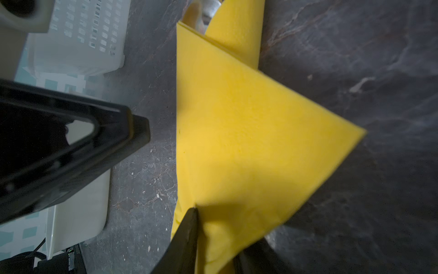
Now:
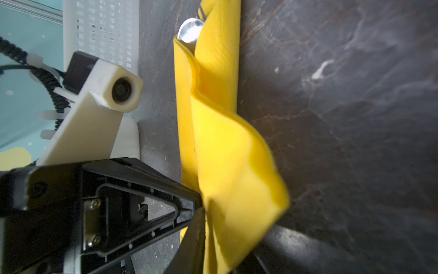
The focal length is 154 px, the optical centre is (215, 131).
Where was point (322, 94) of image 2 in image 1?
[358, 107]
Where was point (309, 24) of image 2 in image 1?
[352, 40]
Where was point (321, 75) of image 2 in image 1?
[359, 89]
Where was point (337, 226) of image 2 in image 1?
[362, 233]
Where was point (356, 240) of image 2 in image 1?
[381, 246]
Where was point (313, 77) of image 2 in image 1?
[350, 90]
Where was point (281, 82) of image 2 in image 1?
[313, 89]
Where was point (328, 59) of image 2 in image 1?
[369, 76]
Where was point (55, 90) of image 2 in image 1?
moved
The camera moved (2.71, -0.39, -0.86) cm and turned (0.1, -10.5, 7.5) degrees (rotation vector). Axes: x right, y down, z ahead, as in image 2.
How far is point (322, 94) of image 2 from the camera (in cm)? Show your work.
Same point in image 1: (358, 107)
Lens distortion: small
With the camera's turn undone = (358, 107) rotated by (-0.1, 10.5, -7.5) degrees = (416, 77)
Shift in x = 416 − 322 = 94 px
Pixels from centre = 416 − 215 = 201 px
Depth = (focal length × move right − pixels from centre × move ahead) ÷ shift = (154 × 2.71 − 201 × (-0.86)) ÷ 94 = (417.34 − (-172.86)) ÷ 94 = 590.2 ÷ 94 = 6.3 cm
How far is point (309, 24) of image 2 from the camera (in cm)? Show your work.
Same point in image 1: (352, 40)
Lens distortion: small, but non-square pixels can throw off triangulation
Depth ≈ 6.5 cm
